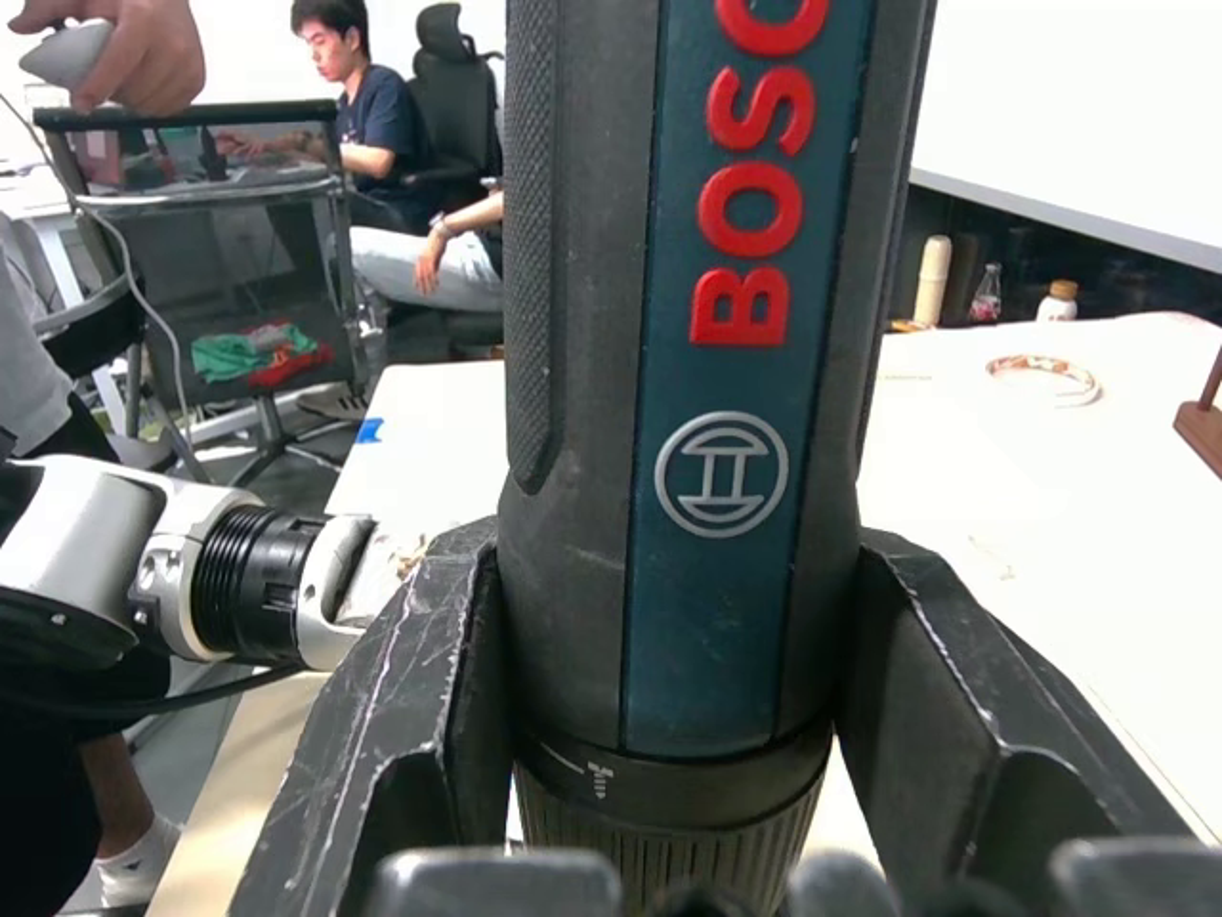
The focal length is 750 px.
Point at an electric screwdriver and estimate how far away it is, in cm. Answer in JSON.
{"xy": [707, 153], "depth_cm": 5.8}
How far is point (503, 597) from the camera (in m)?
0.078
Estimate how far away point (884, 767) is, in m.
0.073
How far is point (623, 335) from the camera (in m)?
0.061
